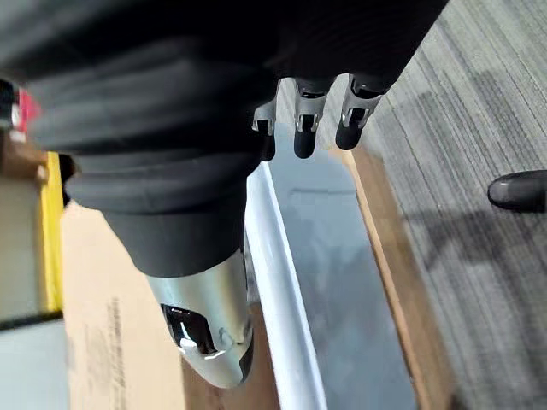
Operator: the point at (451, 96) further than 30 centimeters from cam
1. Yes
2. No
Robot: 1. Yes
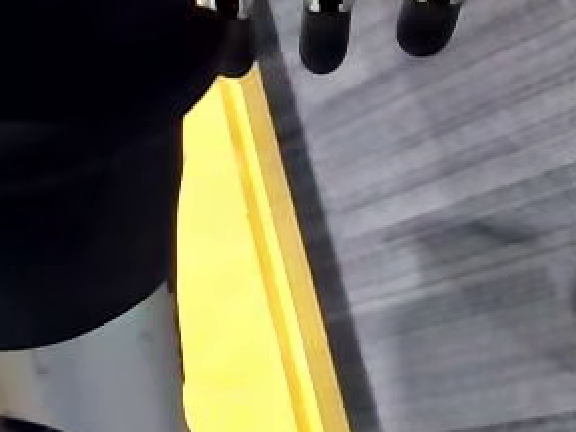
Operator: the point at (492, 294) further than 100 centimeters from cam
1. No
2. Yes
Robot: 1. No
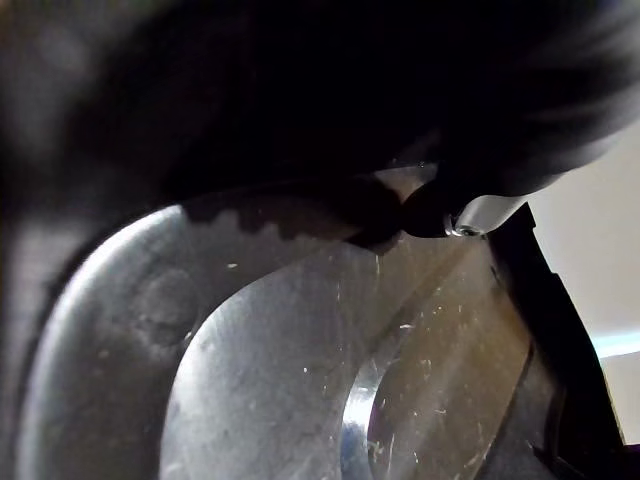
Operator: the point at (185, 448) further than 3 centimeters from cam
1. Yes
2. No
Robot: 1. Yes
